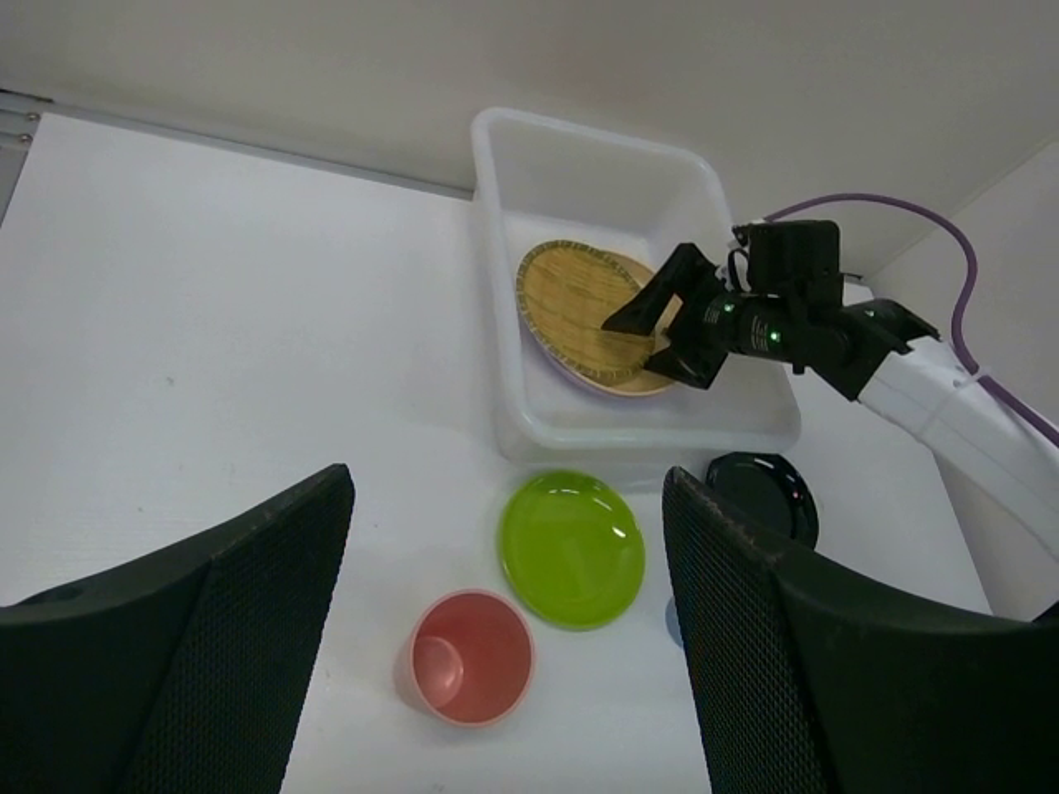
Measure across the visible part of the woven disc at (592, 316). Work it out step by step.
Real size ≈ 17.7 cm
Edges: (529, 253), (642, 366)
Size in the image = √((642 - 529)² + (366 - 253)²) = 160 px
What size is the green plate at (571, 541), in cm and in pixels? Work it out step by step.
Real size ≈ 14.9 cm
Edges: (536, 479), (608, 622)
Size in the image = √((608 - 536)² + (622 - 479)²) = 160 px
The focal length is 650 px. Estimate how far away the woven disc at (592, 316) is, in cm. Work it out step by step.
Depth = focal length · real size / size in the image = 650 · 17.7 / 160 = 71.9 cm
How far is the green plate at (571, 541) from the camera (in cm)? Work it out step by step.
Depth = focal length · real size / size in the image = 650 · 14.9 / 160 = 60.5 cm
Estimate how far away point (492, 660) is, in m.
0.48
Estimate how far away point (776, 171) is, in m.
0.82
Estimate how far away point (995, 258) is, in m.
0.87
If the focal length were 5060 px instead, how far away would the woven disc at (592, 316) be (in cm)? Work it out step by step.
Depth = focal length · real size / size in the image = 5060 · 17.7 / 160 = 559.8 cm
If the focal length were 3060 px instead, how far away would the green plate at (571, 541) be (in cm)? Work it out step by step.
Depth = focal length · real size / size in the image = 3060 · 14.9 / 160 = 285.0 cm
